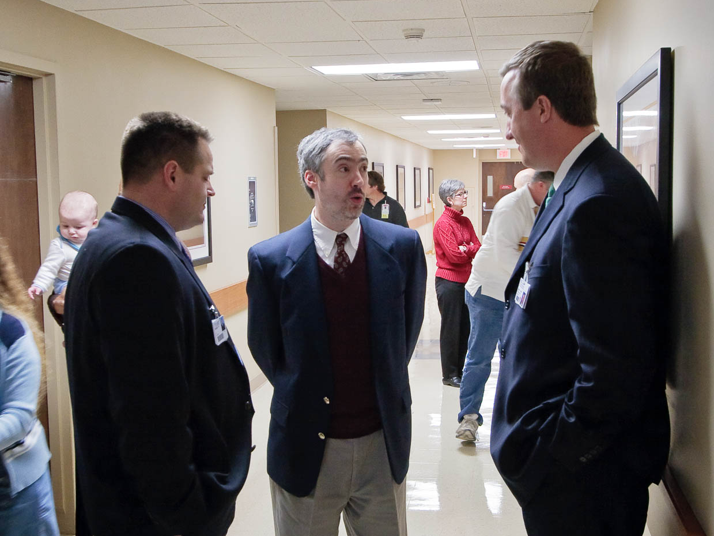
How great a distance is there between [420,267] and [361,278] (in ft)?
0.83

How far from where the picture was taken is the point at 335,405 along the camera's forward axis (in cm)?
223

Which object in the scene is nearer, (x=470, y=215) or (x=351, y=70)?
(x=351, y=70)

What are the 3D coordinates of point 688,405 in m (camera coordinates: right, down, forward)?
(0.81, 0.34, 1.83)

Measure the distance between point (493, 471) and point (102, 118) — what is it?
10.3ft

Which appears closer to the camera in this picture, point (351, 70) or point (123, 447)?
point (123, 447)

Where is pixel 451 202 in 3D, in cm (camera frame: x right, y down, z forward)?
(83, -57, 669)

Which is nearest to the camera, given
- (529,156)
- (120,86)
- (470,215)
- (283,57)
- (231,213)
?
(529,156)

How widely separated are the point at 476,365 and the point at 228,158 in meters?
2.97

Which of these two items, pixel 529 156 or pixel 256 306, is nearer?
pixel 529 156

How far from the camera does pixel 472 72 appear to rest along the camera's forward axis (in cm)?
671

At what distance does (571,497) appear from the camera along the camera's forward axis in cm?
167

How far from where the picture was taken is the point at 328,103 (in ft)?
29.6

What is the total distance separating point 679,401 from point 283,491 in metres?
1.15

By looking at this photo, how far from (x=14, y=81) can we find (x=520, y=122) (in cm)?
297

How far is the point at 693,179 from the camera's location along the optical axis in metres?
1.81

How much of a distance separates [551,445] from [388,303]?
2.55ft

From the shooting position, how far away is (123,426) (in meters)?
1.60

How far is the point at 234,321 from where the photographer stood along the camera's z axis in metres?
6.84

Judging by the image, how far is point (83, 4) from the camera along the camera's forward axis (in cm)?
402

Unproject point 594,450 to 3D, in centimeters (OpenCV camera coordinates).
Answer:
(50, 38, 159)

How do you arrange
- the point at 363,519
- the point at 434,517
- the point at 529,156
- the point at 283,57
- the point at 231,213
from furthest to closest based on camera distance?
the point at 231,213, the point at 283,57, the point at 434,517, the point at 363,519, the point at 529,156

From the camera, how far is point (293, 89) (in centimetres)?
774
